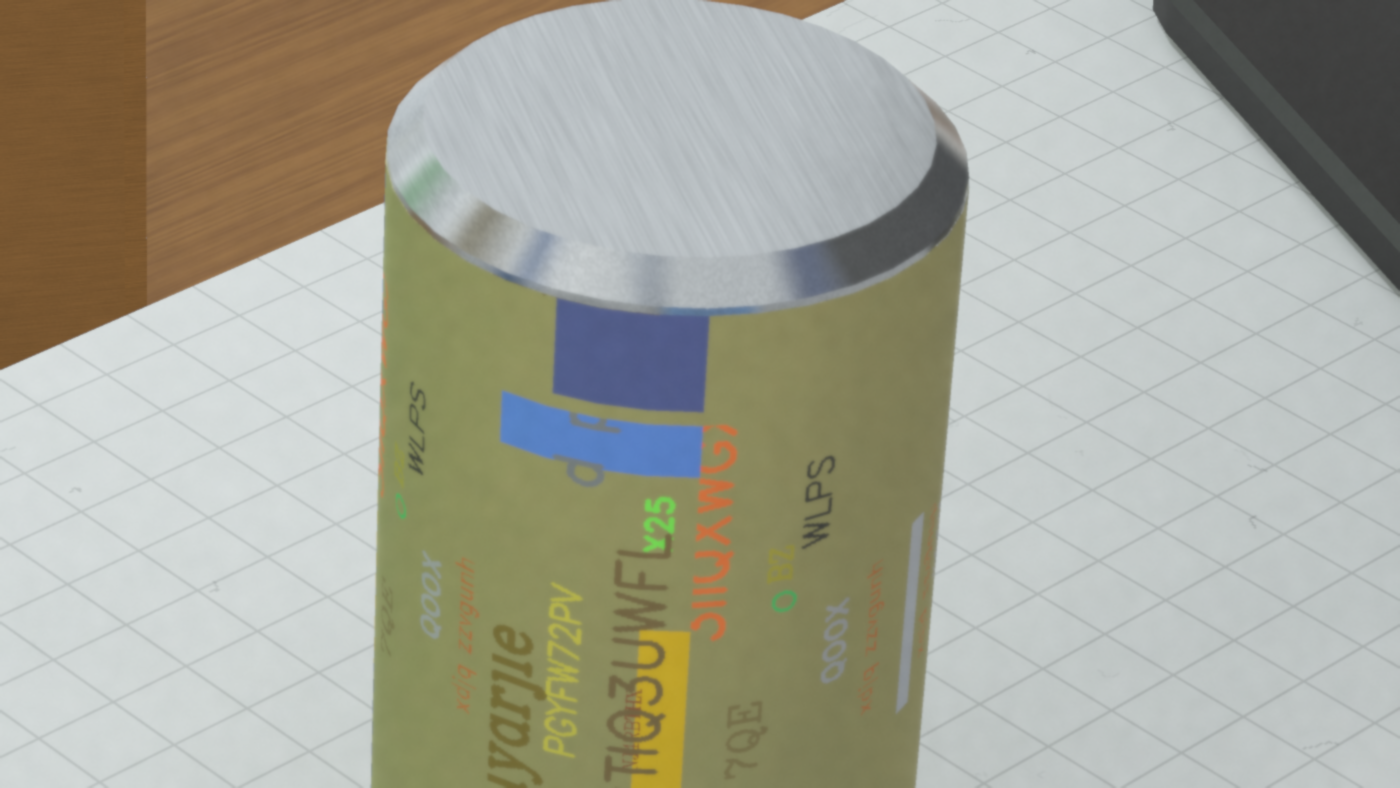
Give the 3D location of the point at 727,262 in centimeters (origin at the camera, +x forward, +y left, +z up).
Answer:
(60.5, -0.3, 1.4)

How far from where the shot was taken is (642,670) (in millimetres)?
630

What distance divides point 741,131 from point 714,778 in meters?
0.074

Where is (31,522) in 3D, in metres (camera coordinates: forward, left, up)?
(0.772, 0.092, -0.018)

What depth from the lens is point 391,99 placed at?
213.8cm

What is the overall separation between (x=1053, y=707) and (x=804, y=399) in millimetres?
144

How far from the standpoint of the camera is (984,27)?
0.904 meters

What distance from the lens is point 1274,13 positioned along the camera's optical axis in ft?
2.928

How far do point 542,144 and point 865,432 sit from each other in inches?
1.90

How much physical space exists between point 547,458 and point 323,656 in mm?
138

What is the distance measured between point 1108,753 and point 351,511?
11.4 centimetres

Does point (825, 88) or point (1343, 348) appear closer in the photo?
point (825, 88)

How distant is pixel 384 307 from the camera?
2.089ft

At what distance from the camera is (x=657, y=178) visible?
619 mm

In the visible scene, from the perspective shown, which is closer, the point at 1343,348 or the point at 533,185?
the point at 533,185

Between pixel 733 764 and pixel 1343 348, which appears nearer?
pixel 733 764

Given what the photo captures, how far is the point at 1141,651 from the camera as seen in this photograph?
0.759 metres

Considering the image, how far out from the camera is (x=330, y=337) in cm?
81.6

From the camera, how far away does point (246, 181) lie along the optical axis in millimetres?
2081

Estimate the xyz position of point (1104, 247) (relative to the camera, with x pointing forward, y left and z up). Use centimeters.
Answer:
(84.8, -6.1, 2.2)
